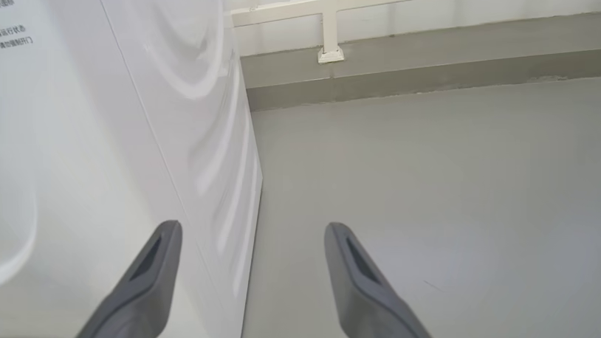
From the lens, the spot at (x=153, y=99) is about 250 millimetres away.
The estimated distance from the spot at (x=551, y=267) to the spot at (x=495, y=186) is 173 millimetres.
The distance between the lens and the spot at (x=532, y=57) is 927 millimetres.
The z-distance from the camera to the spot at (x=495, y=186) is 678 millimetres.
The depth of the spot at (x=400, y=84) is 966 millimetres.
